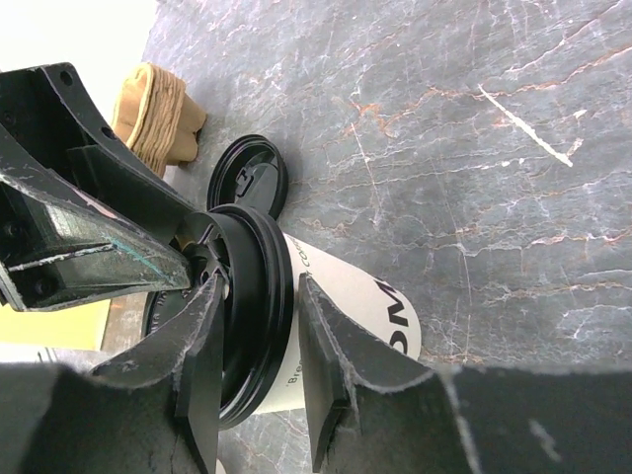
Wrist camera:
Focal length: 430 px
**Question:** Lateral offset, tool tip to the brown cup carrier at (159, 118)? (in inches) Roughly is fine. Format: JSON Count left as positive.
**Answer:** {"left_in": 4}

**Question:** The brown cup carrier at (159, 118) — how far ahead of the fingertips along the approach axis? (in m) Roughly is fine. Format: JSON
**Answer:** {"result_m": 0.29}

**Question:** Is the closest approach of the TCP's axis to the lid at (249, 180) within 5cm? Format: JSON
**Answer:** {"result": false}

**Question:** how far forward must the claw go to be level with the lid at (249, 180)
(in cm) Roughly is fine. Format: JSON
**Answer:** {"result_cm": 19}

